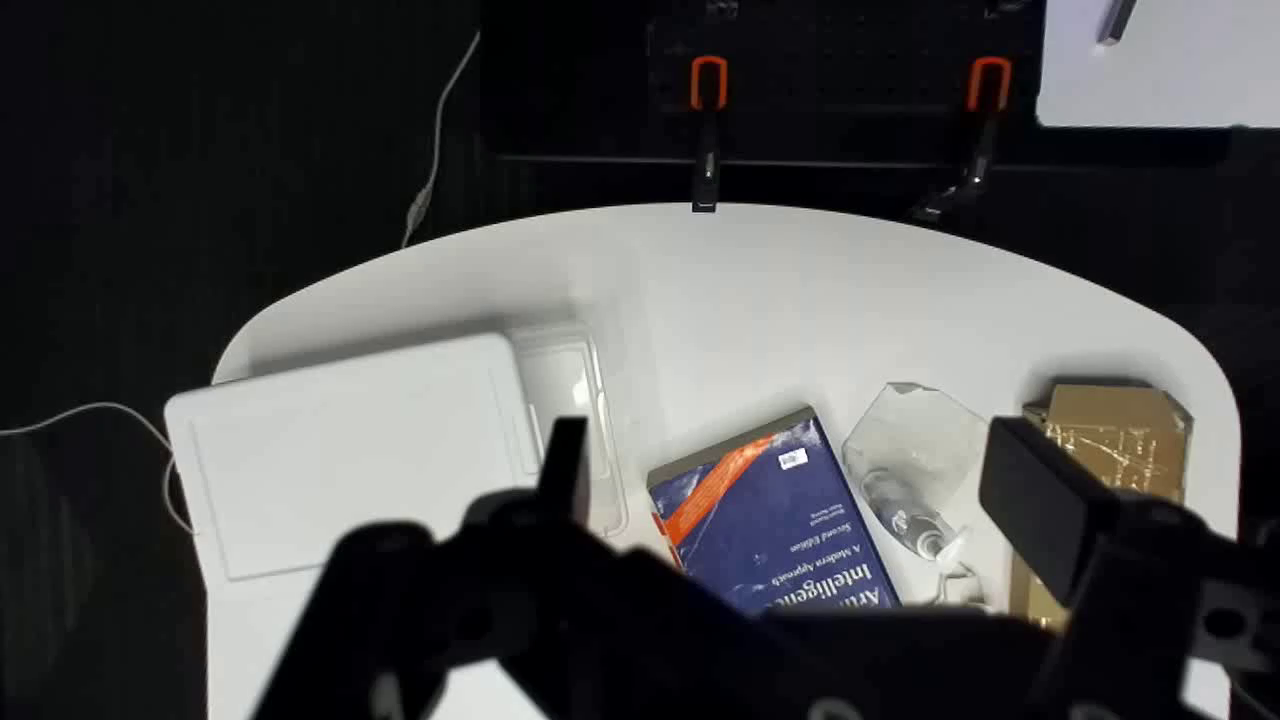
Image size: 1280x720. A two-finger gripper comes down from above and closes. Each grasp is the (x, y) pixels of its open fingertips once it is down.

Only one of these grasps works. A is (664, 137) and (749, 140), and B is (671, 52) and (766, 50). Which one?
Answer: A

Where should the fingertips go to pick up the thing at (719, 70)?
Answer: [[678, 125], [735, 125]]

